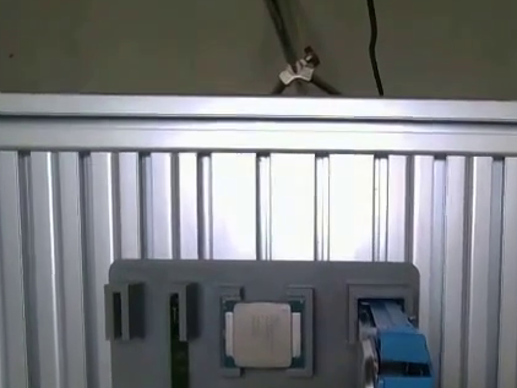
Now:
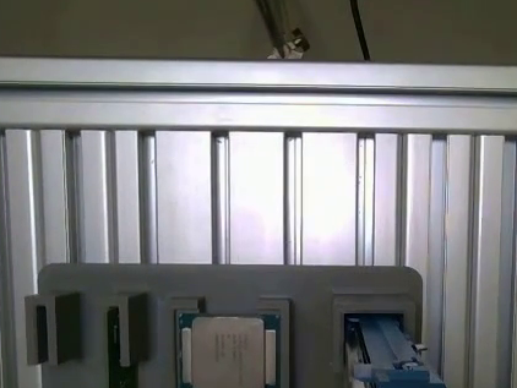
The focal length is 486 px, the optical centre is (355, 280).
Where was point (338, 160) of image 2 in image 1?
[358, 176]
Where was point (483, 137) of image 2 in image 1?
[475, 158]
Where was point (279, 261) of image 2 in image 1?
[309, 257]
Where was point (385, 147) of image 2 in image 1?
[396, 166]
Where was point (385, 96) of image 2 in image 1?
[396, 125]
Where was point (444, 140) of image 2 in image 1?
[444, 160]
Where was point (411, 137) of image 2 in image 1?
[417, 158]
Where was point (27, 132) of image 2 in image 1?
[108, 154]
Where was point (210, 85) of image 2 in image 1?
[255, 115]
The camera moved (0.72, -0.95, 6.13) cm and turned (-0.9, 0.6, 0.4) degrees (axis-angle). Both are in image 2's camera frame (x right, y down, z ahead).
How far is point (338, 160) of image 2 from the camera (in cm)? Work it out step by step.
Same point in image 1: (358, 176)
Lens distortion: small
Without the rotation = (358, 176) rotated by (0.9, -0.6, -0.4) degrees = (352, 168)
Disparity in x = 352 - 338 = 14 px
Pixels from centre = 352 - 355 = -3 px
Depth = (focal length * move right - pixels from centre * move ahead) / disparity = (486 * 0.72 - (-3) * 6.13) / 14 = (349.92 - (-18.39)) / 14 = 368.31 / 14 = 26.3 cm
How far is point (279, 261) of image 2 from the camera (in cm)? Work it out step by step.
Same point in image 1: (309, 257)
Lens distortion: small
Without the rotation = (309, 257) rotated by (0.9, -0.6, -0.4) degrees = (304, 250)
Disparity in x = 304 - 279 = 25 px
Pixels from centre = 304 - 355 = -51 px
Depth = (focal length * move right - pixels from centre * move ahead) / disparity = (486 * 0.72 - (-51) * 6.13) / 25 = (349.92 - (-312.63)) / 25 = 662.55 / 25 = 26.5 cm
